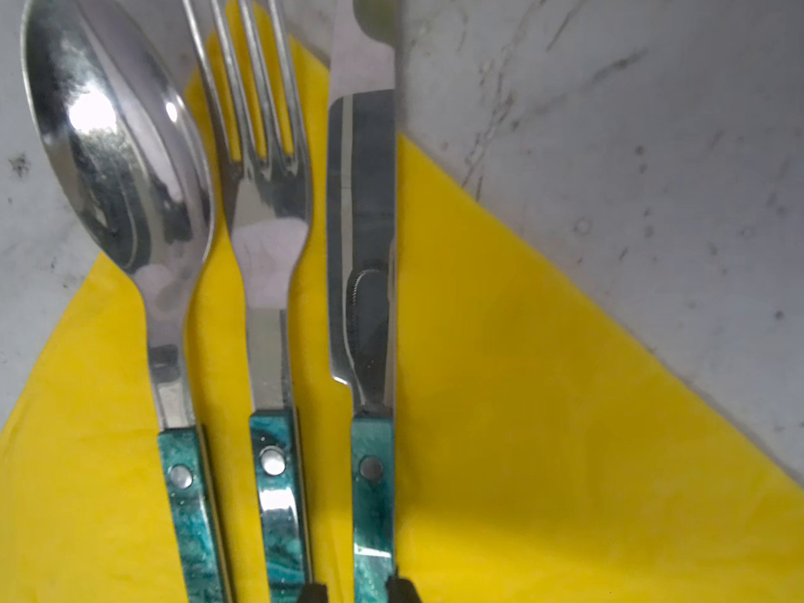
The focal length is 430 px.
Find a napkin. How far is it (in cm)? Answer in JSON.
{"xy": [615, 554], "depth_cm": 11.0}
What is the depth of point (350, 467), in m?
0.12
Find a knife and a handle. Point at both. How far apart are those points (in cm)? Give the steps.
Knife: at (362, 132), depth ≈ 10.4 cm
Handle: at (185, 462), depth ≈ 11.8 cm
Gap across the image ≈ 9.2 cm
Depth gap = 11.8 - 10.4 = 1.4 cm
Distance = sqrt(gap across the image^2 + depth gap^2) = sqrt(9.2^2 + 1.4^2) = 9.3 cm
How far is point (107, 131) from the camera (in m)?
0.10
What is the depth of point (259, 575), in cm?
13.1
